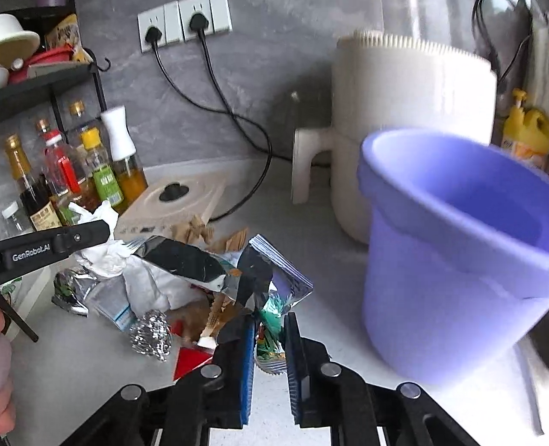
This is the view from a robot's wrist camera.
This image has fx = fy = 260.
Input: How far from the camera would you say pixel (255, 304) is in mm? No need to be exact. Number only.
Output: 119
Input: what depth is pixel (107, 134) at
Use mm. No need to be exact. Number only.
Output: 417
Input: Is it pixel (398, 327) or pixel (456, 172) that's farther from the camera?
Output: pixel (456, 172)
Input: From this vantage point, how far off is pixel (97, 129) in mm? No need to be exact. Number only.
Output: 393
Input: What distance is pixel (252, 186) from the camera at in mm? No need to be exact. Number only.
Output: 498
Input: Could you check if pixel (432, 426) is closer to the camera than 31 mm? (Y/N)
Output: N
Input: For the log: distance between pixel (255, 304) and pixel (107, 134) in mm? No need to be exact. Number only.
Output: 485
